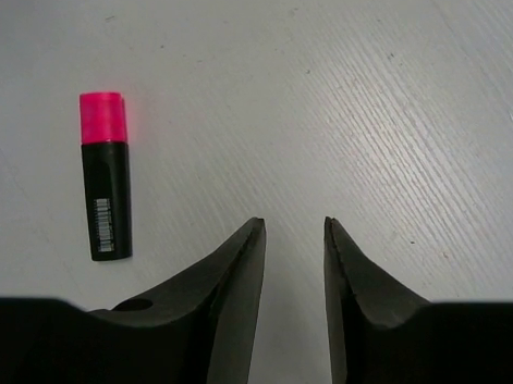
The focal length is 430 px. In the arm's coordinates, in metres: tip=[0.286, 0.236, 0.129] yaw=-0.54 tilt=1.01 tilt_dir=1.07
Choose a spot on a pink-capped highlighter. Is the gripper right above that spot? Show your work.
Pink-capped highlighter: pixel (101, 109)
Where the gripper would land: (311, 231)
Gap right in the picture ≈ -0.130 m
Gap up in the picture ≈ 0.073 m
Picture right, in the arm's axes = (cos(yaw), sin(yaw)) = (cos(-0.54), sin(-0.54)) = (0.858, -0.514)
Picture up, in the arm's axes = (-sin(yaw), cos(yaw)) = (0.514, 0.858)
Move = gap right × picture right + gap up × picture up = -0.130 × (0.858, -0.514) + 0.073 × (0.514, 0.858) = (-0.074, 0.129) m
Goal = tip + move = (0.286, 0.236) + (-0.074, 0.129) = (0.212, 0.365) m
Distance to move = √((-0.074)² + 0.129²) = 0.149 m
Lined up (within 0.02 m)? 0.149 ≥ 0.02, so no
